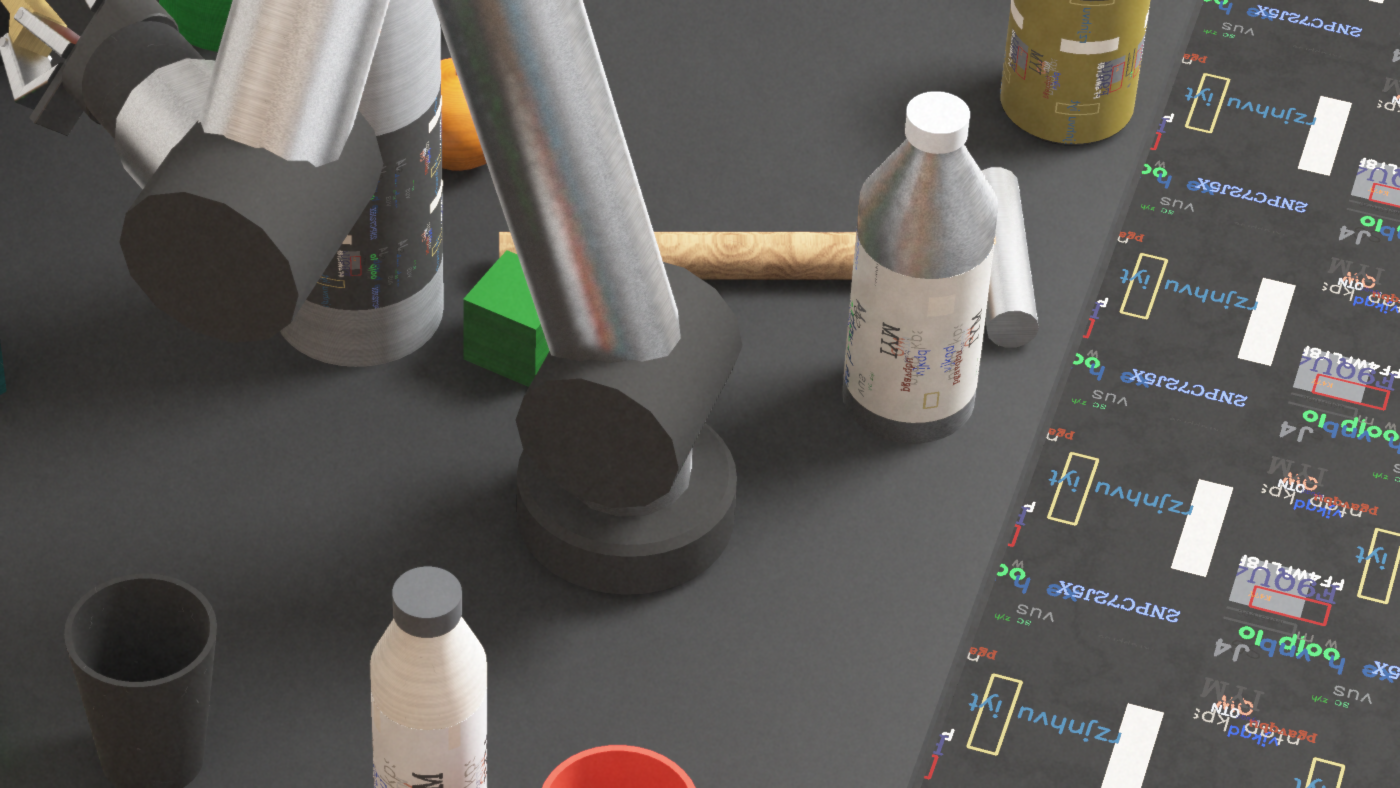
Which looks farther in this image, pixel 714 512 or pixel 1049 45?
pixel 1049 45

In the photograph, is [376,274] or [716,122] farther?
[716,122]

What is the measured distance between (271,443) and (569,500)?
16.8cm

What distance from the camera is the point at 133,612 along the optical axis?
1.810 metres

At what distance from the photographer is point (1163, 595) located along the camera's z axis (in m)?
3.030

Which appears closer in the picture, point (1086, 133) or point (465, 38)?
point (465, 38)

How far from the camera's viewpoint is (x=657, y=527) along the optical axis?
1907 millimetres

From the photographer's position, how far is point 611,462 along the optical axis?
1866mm

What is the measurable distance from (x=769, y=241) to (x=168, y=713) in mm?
458

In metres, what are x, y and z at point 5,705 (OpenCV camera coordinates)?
(-0.325, 0.146, 1.859)

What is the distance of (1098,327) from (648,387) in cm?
144.0

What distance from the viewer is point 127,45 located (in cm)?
173.3

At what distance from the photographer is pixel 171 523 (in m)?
1.945

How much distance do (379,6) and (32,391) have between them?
0.430m

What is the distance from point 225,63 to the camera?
1.659 metres

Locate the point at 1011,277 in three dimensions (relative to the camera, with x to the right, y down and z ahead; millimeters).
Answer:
(161, -60, 2053)

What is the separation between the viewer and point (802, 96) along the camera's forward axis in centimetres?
218.9
